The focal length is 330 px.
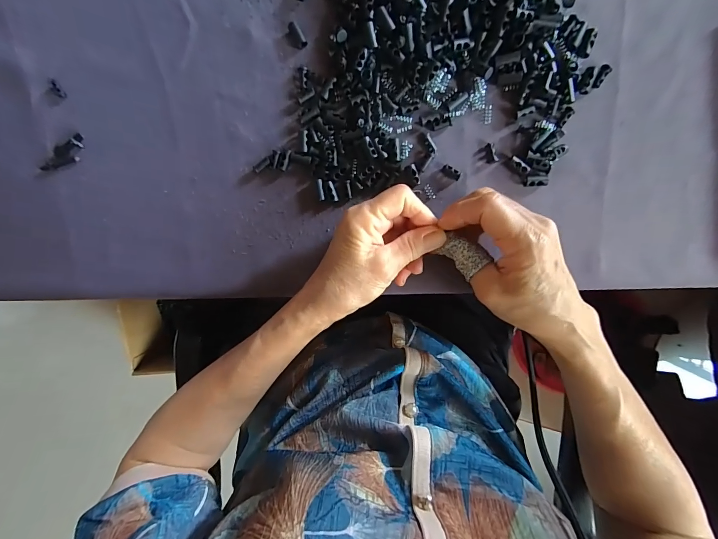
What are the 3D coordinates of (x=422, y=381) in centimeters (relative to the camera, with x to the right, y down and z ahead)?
(5.7, 10.1, 29.6)

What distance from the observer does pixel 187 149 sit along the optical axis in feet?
0.95

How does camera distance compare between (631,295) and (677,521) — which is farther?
(631,295)

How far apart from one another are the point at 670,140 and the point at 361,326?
319 mm

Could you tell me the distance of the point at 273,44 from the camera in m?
0.27

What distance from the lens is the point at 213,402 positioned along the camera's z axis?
26.1 centimetres

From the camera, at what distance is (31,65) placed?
286mm

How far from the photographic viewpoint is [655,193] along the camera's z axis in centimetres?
27.2

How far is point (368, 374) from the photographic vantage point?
29.8cm

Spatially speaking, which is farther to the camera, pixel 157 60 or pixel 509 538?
pixel 157 60

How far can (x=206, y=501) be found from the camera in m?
0.24

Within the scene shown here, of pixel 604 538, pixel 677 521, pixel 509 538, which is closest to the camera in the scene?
pixel 509 538

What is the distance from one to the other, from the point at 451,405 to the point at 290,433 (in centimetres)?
14.7

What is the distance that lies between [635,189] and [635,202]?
0.035 feet

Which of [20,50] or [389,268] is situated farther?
[20,50]

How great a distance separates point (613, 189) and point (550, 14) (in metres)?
0.15

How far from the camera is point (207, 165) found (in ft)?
0.95

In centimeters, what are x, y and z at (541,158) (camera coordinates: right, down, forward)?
(14.8, -9.0, 26.6)

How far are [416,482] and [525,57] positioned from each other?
1.070 feet

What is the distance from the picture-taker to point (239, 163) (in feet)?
0.94

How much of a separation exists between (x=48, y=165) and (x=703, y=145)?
1.851 feet

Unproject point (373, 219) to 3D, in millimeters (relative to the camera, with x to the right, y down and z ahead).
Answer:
(10, -35, 229)

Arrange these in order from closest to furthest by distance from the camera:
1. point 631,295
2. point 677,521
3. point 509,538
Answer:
point 509,538
point 677,521
point 631,295
